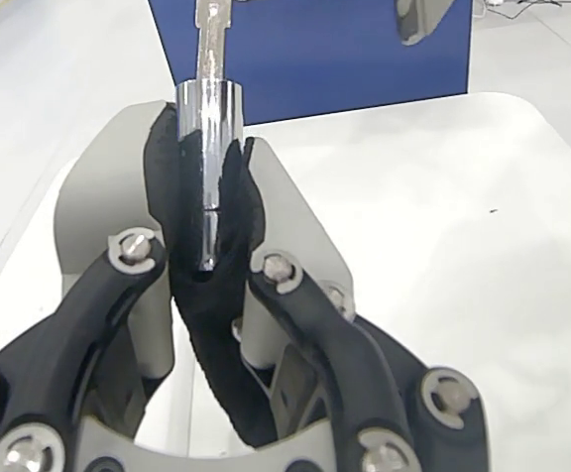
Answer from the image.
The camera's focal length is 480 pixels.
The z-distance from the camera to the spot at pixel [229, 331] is 4.5 inches.
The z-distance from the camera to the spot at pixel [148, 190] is 3.9 inches.
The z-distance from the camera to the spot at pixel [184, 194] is 4.6 inches.
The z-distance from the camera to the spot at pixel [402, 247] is 17.7 inches.
